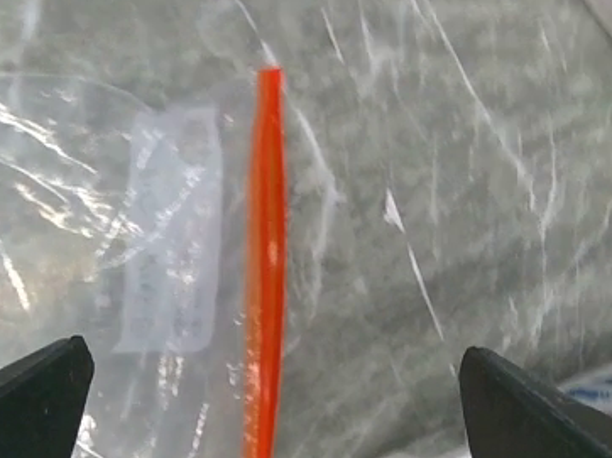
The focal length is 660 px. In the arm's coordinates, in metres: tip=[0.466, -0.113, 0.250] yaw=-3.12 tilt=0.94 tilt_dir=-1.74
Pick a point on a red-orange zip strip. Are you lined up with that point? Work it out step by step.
Red-orange zip strip: pixel (264, 291)
Spot straight below the gripper: (187, 322)
Error right in the image: about 0.043 m
Error up in the image: about 0.018 m
Image right, in the arm's axes = (cos(yaw), sin(yaw)) = (cos(-3.12), sin(-3.12)) = (-1.000, -0.022)
Image up, in the arm's axes = (-sin(yaw), cos(yaw)) = (0.022, -1.000)
Move = error right * image right + error up * image up = 0.043 * (-1.000, -0.022) + 0.018 * (0.022, -1.000) = (-0.043, -0.019) m
New position = tip + move = (0.466, -0.113) + (-0.043, -0.019) = (0.423, -0.132) m
Distance to move = sqrt((-0.043)^2 + (-0.019)^2) = 0.047 m
Lined up (within 0.02 m)? 0.047 >= 0.02, so no
